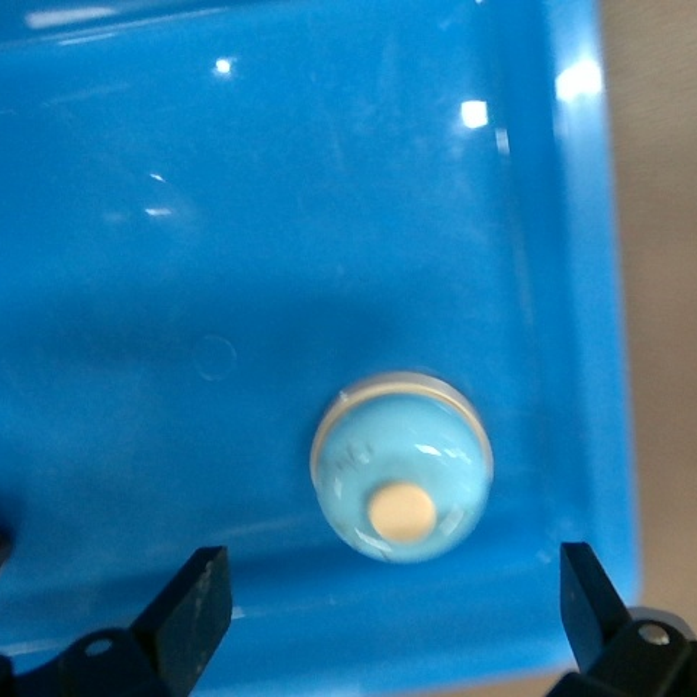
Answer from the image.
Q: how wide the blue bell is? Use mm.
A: 62 millimetres
